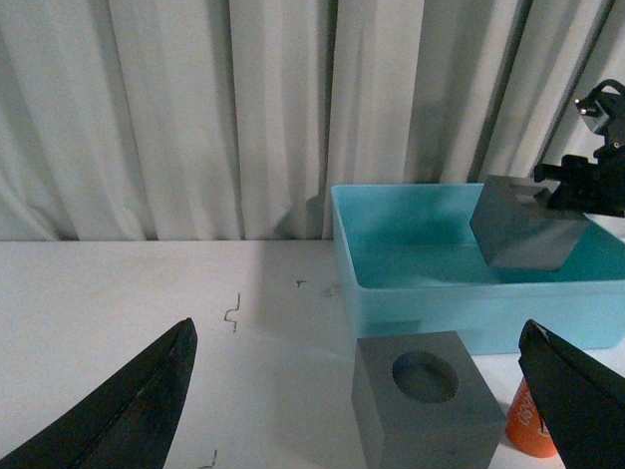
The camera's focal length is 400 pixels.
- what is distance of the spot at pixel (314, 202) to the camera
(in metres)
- Estimated at 0.597m.
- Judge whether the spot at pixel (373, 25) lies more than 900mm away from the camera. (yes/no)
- No
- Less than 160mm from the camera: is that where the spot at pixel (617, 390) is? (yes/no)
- Yes
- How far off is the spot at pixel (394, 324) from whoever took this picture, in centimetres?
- The spot at pixel (394, 324) sits about 39.0cm away.
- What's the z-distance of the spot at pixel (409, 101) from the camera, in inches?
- 20.2in.
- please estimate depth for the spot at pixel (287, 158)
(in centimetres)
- It's about 55.4cm away.
